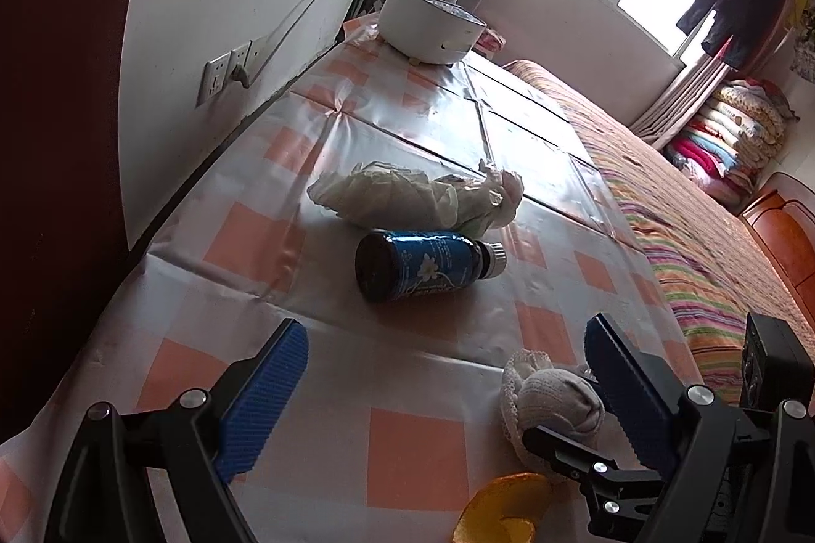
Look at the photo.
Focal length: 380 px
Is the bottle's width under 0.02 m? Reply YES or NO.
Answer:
NO.
